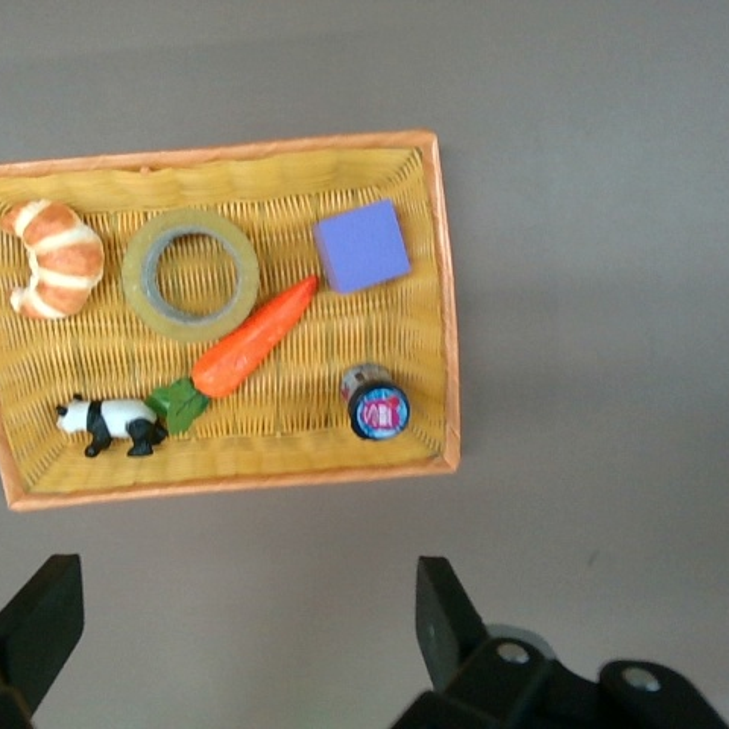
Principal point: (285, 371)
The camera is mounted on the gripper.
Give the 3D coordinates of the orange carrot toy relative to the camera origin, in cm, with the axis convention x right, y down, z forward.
(-5.8, 0.2, 50.9)
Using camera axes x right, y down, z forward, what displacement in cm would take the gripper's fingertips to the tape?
(-7.9, -10.0, 32.7)
